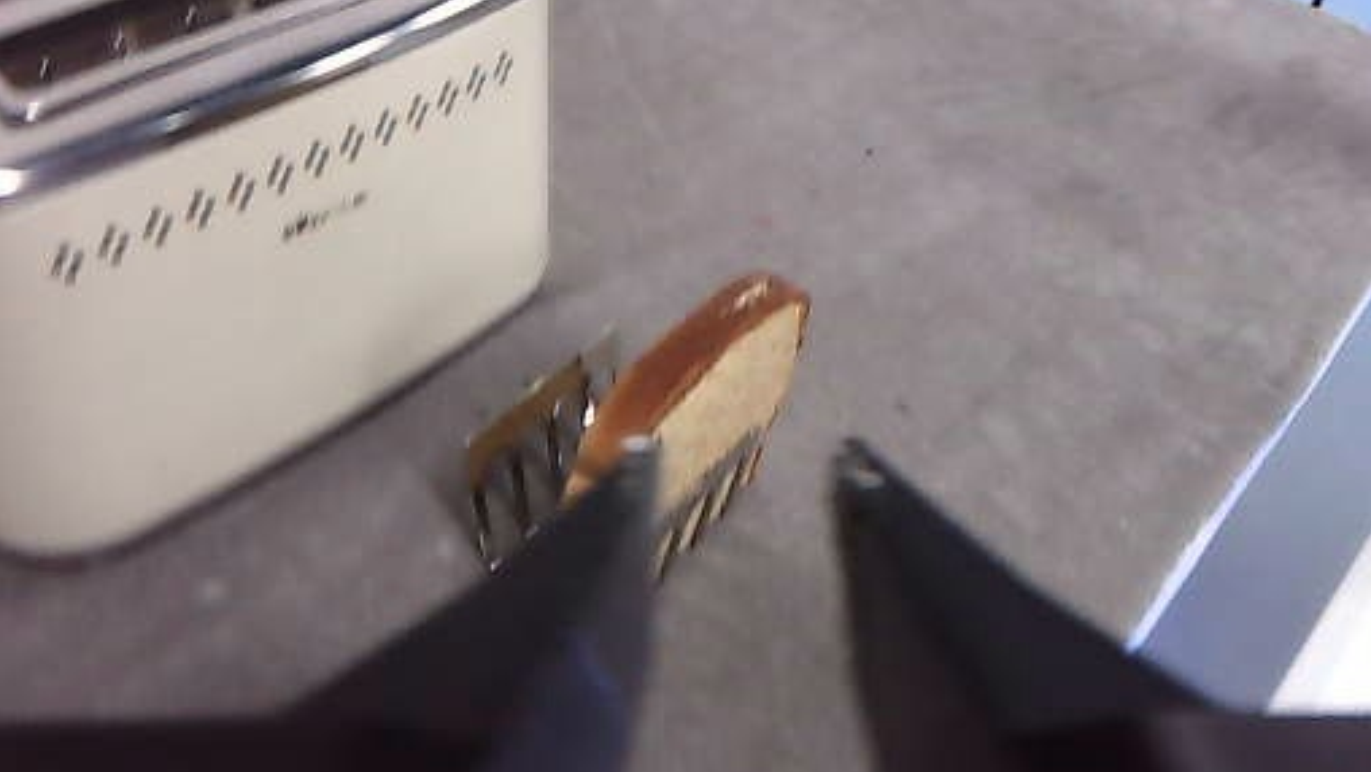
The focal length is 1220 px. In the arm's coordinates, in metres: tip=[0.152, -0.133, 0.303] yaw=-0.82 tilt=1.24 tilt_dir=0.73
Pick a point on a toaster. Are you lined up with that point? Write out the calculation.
Toaster: pixel (209, 112)
Spot straight below the gripper: below the image
Error right in the image ~ -0.153 m
Error up in the image ~ 0.218 m
Image right, in the arm's axes = (cos(yaw), sin(yaw)) = (cos(-0.82), sin(-0.82)) = (0.682, -0.731)
Image up, in the arm's axes = (-sin(yaw), cos(yaw)) = (0.731, 0.682)
Move = error right * image right + error up * image up = -0.153 * (0.682, -0.731) + 0.218 * (0.731, 0.682) = (0.055, 0.261) m
Goal = tip + move = (0.152, -0.133) + (0.055, 0.261) = (0.207, 0.128) m
Length of the move = sqrt(0.055**2 + 0.261**2) = 0.267 m
Lined up (within 0.02 m)? 0.267 >= 0.02, so no
